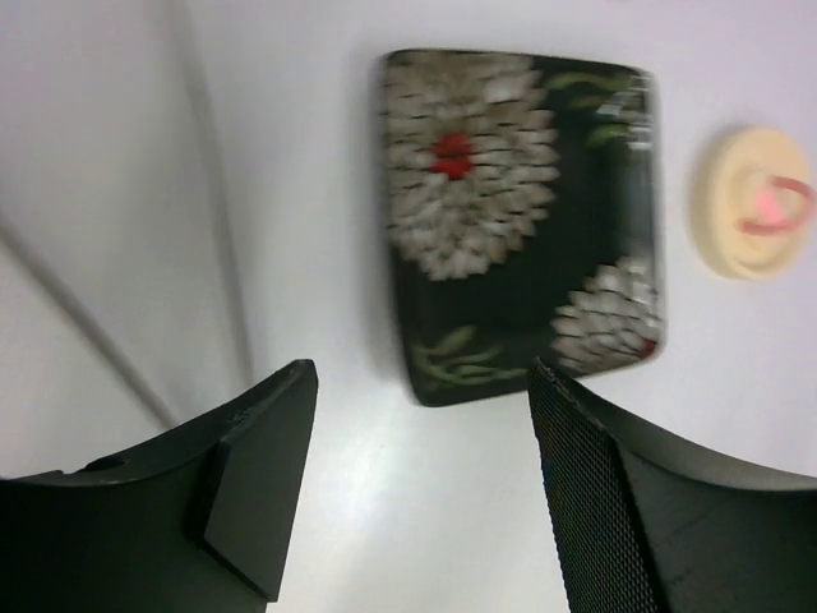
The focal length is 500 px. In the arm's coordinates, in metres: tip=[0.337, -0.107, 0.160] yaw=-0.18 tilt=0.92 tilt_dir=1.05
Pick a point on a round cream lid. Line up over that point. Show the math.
Round cream lid: pixel (753, 211)
Spot straight below the gripper: (320, 338)
Error right in the picture ≈ 0.328 m
Error up in the picture ≈ 0.086 m
Picture right, in the arm's axes = (cos(yaw), sin(yaw)) = (cos(-0.18), sin(-0.18)) = (0.984, -0.179)
Picture up, in the arm's axes = (-sin(yaw), cos(yaw)) = (0.179, 0.984)
Move = error right × picture right + error up × picture up = 0.328 × (0.984, -0.179) + 0.086 × (0.179, 0.984) = (0.338, 0.026) m
New position = tip + move = (0.337, -0.107) + (0.338, 0.026) = (0.675, -0.081) m
Distance to move = √(0.338² + 0.026²) = 0.339 m
Lined up before moving (within 0.02 m)? 0.339 ≥ 0.02, so no
